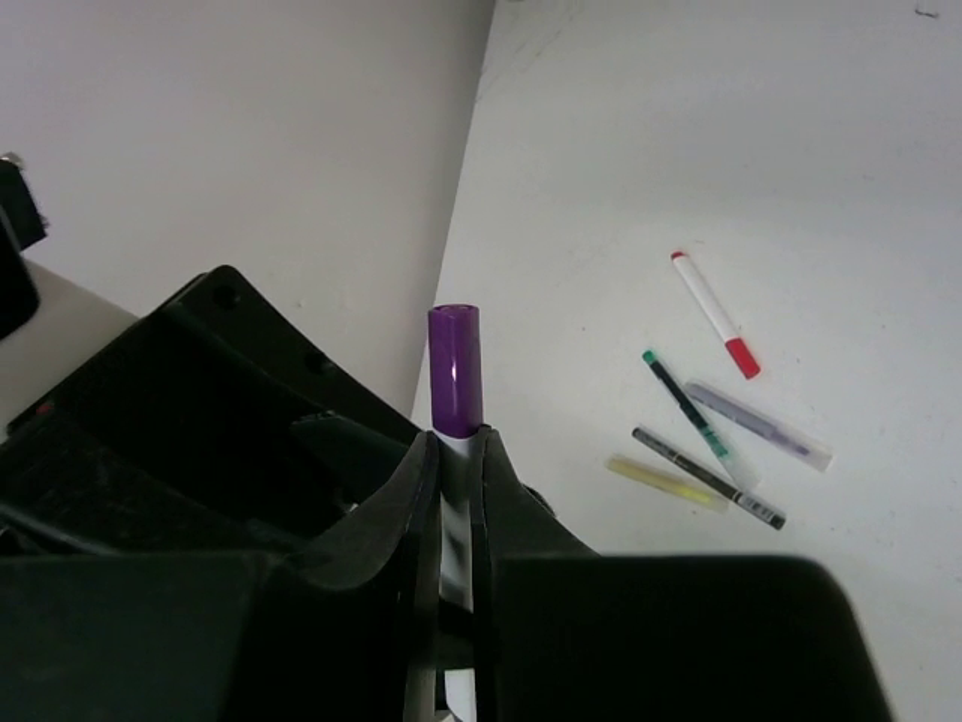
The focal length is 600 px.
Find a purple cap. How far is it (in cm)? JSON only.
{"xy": [453, 324], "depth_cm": 12.6}
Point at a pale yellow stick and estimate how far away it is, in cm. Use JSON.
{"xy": [620, 465], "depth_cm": 52.8}
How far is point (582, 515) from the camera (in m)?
0.560
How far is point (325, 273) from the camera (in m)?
0.772
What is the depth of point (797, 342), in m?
0.407
